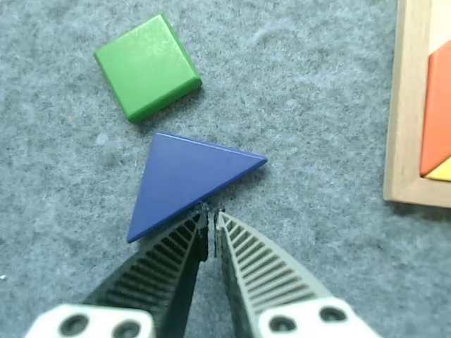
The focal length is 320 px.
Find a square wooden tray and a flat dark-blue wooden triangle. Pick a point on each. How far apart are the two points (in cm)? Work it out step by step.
Square wooden tray: pixel (406, 105), depth ≈ 12.3 cm
Flat dark-blue wooden triangle: pixel (184, 179), depth ≈ 12.7 cm
Gap across the image ≈ 9.1 cm
Depth gap = 12.7 - 12.3 = 0.4 cm
Distance = sqrt(gap across the image^2 + depth gap^2) = sqrt(9.1^2 + 0.4^2) = 9.1 cm
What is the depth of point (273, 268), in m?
0.091
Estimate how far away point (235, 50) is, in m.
0.141
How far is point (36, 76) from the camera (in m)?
0.148
